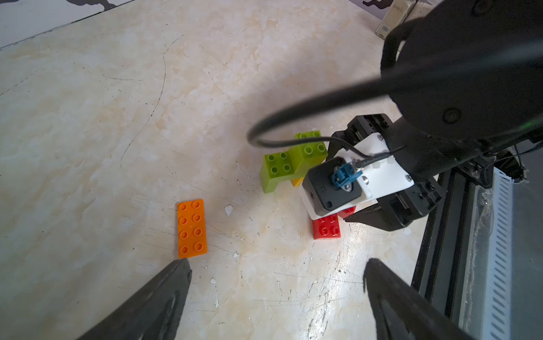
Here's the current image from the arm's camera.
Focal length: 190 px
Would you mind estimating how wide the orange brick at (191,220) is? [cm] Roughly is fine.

Approx. 3 centimeters.

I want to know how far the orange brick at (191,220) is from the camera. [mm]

Approx. 240 millimeters.

